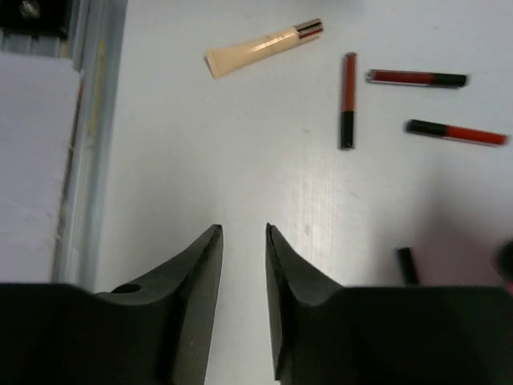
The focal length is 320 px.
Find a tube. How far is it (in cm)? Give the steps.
Position in the image: (264, 45)
Edge pixels: (207, 65), (322, 32)
Apparent size = √((322 − 207)² + (65 − 32)²) = 120 px
True size ≈ 13.0 cm
Depth = focal length × true size ÷ apparent size = 320 × 13.0 ÷ 120 = 34.7 cm
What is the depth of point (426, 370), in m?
0.029
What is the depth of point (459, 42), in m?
0.349
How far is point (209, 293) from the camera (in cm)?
11.2
